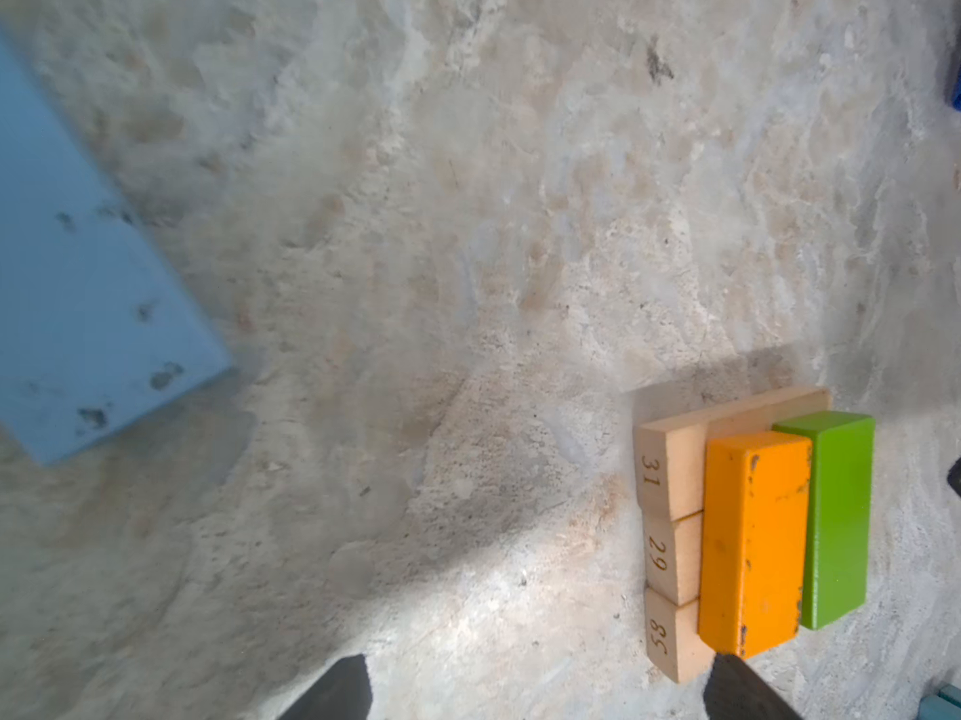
[request] If the green bar @ (840, 433) and the blue block @ (53, 309) swapped places, would the green bar @ (840, 433) end up closer to the camera than it is now? Answer in JSON.
[reply] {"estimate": "yes"}
[request] Does the yellow block @ (758, 467) fail to be nearer the camera than the blue block @ (53, 309)? Answer in JSON.
[reply] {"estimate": "yes"}
[request] Cropping steadily from the right border, which object starts losing pixels first: the blue block @ (53, 309) or the green bar @ (840, 433)? Answer in JSON.
[reply] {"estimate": "the green bar"}
[request] If columns are counted from the image's left edge, is the blue block @ (53, 309)'s column number minus the yellow block @ (758, 467)'s negative or positive? Answer in JSON.
[reply] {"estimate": "negative"}
[request] Which way should the camera pan to bring the yellow block @ (758, 467) to the middle of the frame: right or left? Answer in JSON.
[reply] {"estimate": "right"}
